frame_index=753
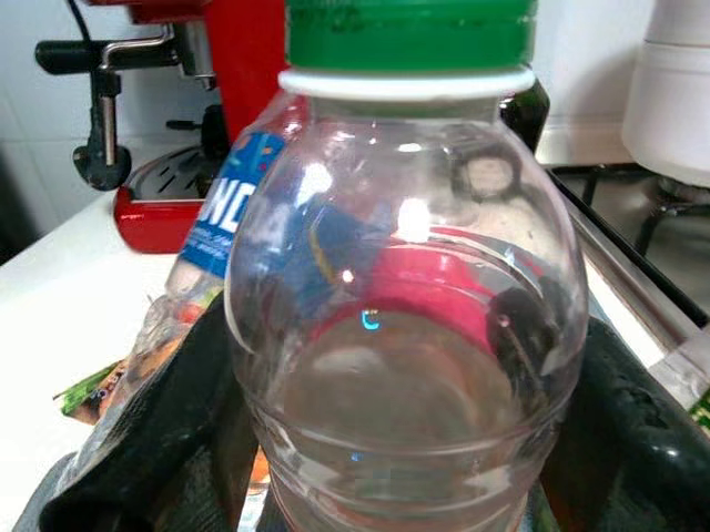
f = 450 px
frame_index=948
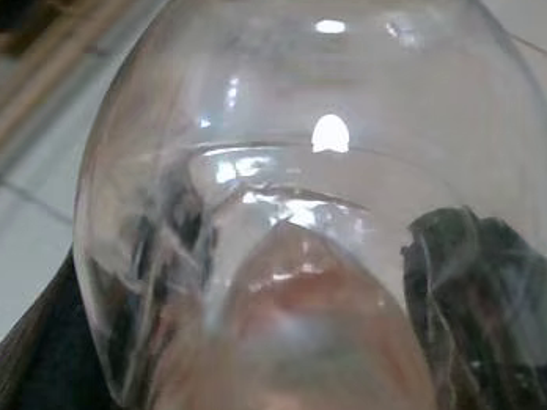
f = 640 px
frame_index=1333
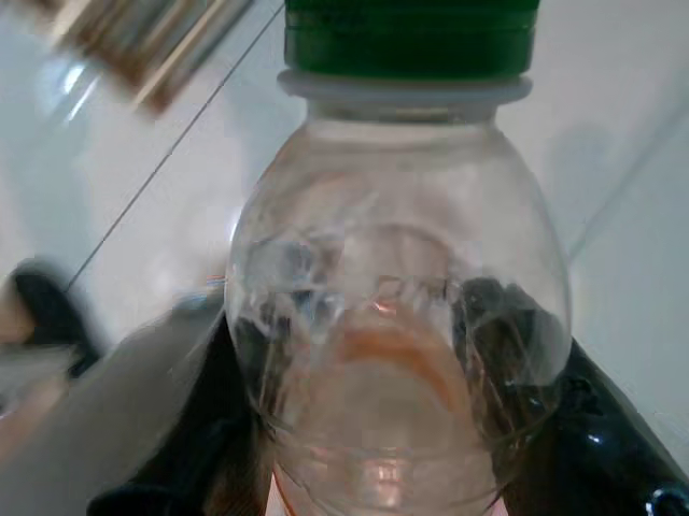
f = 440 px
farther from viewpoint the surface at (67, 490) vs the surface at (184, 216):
The surface at (184, 216).
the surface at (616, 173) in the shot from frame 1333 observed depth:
61.0cm.
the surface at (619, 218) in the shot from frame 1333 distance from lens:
61.6cm.
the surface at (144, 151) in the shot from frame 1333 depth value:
55.7cm.
